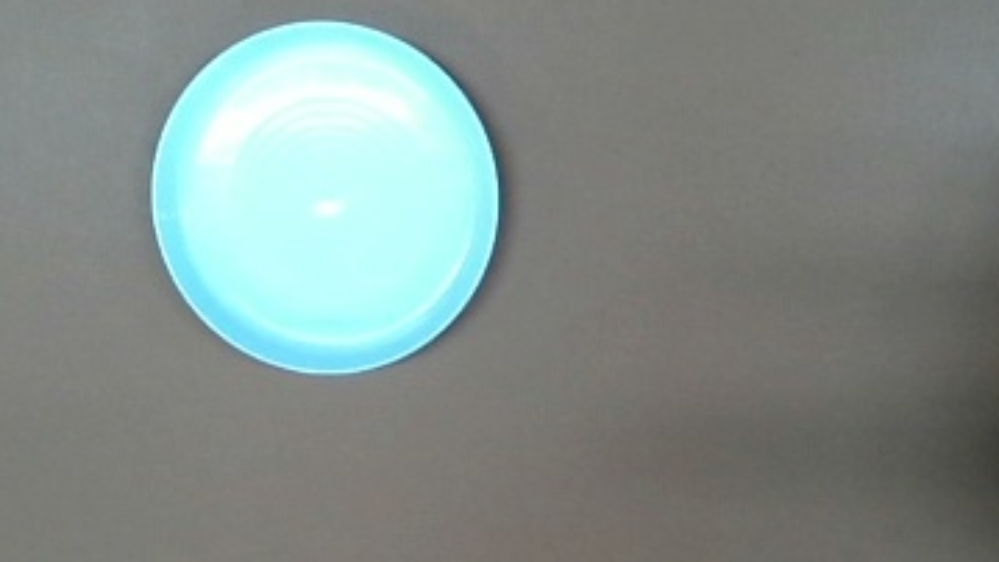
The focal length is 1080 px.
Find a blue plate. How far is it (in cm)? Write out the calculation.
Location: (326, 168)
Opposite edges: (325, 23), (325, 374)
Size in pixels = 374 - 23 = 351 px
Physical size: about 18.5 cm
Distance = focal length * physical size / size in pixels = 1080 * 18.5 / 351 = 56.9 cm
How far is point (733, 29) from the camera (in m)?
0.56
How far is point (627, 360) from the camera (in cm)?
59.6
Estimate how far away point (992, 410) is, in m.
0.59
